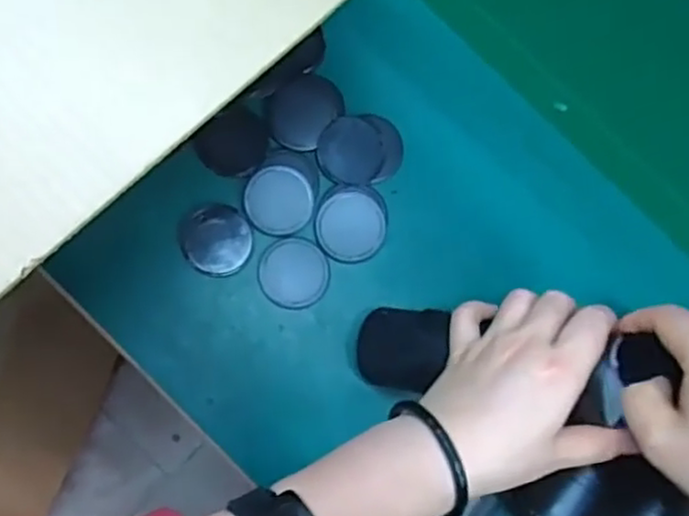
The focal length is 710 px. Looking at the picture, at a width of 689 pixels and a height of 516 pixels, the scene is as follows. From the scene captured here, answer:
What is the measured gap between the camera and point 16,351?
81.4cm

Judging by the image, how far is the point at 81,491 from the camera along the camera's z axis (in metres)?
1.150

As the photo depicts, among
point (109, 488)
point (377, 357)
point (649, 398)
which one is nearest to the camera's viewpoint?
point (649, 398)

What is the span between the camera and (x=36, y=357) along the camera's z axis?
2.741 feet

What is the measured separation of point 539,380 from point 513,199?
221mm

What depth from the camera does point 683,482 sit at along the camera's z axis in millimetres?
333

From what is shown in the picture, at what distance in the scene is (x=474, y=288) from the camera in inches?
21.55

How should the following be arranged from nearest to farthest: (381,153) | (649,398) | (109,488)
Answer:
(649,398) → (381,153) → (109,488)

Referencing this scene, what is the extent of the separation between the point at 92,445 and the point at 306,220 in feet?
2.701

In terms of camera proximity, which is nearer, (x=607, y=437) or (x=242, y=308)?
(x=607, y=437)

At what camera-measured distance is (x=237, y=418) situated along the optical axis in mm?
497

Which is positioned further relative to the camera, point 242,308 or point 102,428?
point 102,428

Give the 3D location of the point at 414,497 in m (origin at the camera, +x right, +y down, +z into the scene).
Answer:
(0.032, 0.111, 0.330)

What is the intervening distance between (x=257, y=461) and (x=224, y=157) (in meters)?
0.219

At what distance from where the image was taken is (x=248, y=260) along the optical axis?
0.511 m

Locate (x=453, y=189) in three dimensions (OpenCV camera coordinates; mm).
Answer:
(82, -52, 541)

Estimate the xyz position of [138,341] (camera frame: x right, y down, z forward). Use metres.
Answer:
(-0.145, 0.059, 0.492)

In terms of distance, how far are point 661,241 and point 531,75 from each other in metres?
0.162

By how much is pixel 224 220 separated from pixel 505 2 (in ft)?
1.065

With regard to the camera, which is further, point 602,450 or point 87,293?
point 87,293

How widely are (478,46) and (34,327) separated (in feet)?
1.954

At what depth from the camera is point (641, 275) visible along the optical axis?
55.5cm

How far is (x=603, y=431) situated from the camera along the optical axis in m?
0.379
